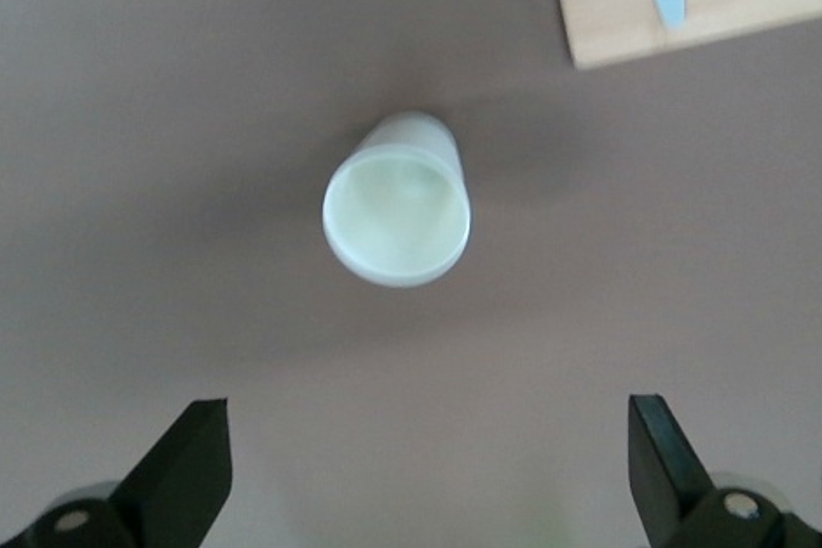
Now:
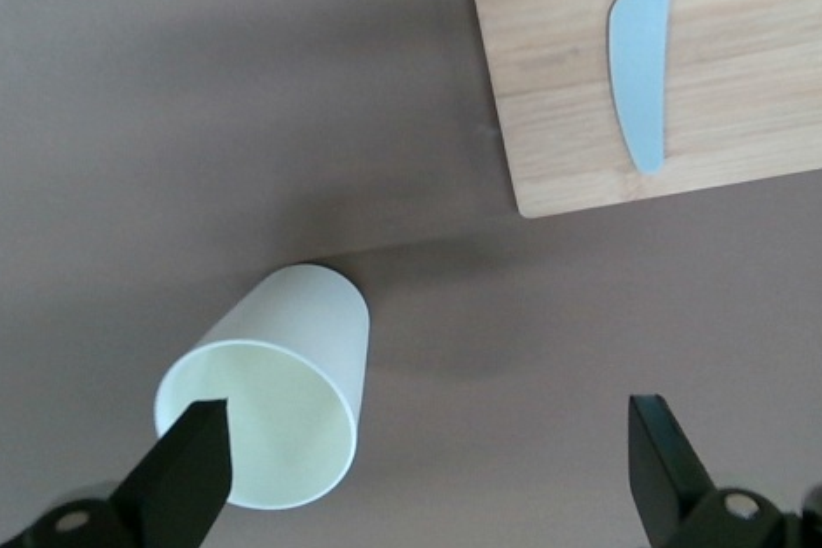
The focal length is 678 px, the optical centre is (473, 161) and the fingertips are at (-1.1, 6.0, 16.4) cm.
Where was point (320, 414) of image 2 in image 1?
[442, 198]
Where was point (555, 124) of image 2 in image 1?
out of view
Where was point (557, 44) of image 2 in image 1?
out of view
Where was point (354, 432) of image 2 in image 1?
[470, 211]
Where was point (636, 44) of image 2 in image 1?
out of view
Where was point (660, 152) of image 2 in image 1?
[682, 10]
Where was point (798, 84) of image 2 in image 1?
out of view
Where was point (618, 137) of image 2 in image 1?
out of view
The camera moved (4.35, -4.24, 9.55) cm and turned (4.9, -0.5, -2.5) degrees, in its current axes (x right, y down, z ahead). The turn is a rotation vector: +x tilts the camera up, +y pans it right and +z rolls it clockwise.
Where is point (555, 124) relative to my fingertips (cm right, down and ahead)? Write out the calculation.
Match in image 1: out of view, so can't triangulate
Depth ≈ 27.8 cm
Right of the camera = (x − centre x) × depth / focal length = (555 − 473) × 27.8 / 678 = 3.4 cm
Down from the camera = (y − centre y) × depth / focal length = (124 − 161) × 27.8 / 678 = -1.5 cm
Offset = (right, down, depth) − fingertips = (3.4, -1.5, 27.8) − (-1.1, 6.0, 16.4) = (4.5, -7.5, 11.4) cm
Between the fingers? no
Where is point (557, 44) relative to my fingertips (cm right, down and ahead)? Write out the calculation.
Match in image 1: out of view, so can't triangulate
Depth ≈ 26.8 cm
Right of the camera = (x − centre x) × depth / focal length = (557 − 473) × 26.8 / 678 = 3.3 cm
Down from the camera = (y − centre y) × depth / focal length = (44 − 161) × 26.8 / 678 = -4.6 cm
Offset = (right, down, depth) − fingertips = (3.3, -4.6, 26.8) − (-1.1, 6.0, 16.4) = (4.4, -10.6, 10.4) cm
Between the fingers? no
